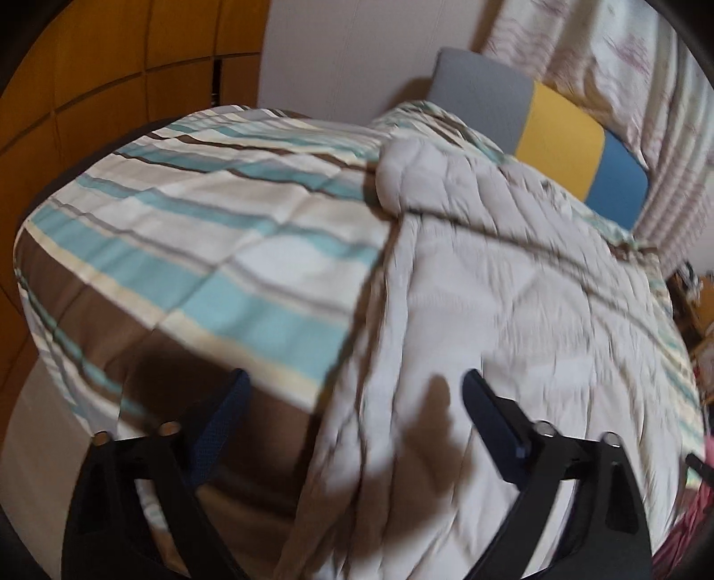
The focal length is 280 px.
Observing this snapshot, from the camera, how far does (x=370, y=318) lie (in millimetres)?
165

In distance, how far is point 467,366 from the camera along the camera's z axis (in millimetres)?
144

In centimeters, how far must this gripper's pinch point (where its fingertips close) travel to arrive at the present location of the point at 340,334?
4.7

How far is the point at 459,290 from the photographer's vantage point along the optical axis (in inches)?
7.32

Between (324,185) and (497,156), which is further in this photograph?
(497,156)

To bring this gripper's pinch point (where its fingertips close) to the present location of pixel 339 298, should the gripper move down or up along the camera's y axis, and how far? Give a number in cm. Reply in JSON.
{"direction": "up", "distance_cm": 3.6}

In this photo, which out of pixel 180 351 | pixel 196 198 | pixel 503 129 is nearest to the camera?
pixel 180 351

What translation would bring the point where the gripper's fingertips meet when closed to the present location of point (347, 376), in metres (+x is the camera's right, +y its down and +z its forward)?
(-0.004, 0.004, 0.005)

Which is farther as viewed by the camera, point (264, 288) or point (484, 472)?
point (264, 288)

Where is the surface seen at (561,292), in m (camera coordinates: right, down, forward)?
(0.182, -0.006, 0.198)

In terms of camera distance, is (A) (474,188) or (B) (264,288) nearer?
(B) (264,288)

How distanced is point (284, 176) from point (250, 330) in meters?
0.220

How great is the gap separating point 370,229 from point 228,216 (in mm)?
140

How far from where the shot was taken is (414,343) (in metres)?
0.150

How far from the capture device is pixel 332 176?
1.059 feet

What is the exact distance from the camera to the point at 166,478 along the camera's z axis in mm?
45

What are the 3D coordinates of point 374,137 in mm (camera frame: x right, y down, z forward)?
(31, -298, 445)

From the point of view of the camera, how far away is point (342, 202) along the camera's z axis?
0.934ft

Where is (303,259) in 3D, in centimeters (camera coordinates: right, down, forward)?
(-4.3, -3.1, 21.5)

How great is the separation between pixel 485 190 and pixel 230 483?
0.384m

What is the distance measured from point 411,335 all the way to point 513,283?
0.115 metres

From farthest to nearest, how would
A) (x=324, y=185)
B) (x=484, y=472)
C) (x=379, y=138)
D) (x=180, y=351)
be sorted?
(x=379, y=138), (x=324, y=185), (x=180, y=351), (x=484, y=472)

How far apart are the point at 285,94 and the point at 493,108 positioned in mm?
1092

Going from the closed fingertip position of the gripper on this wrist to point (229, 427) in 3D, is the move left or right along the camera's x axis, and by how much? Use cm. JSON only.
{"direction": "left", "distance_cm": 4.4}

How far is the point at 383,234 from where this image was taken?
0.254m

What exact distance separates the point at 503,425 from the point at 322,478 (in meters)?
0.080

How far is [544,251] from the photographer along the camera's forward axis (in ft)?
0.776
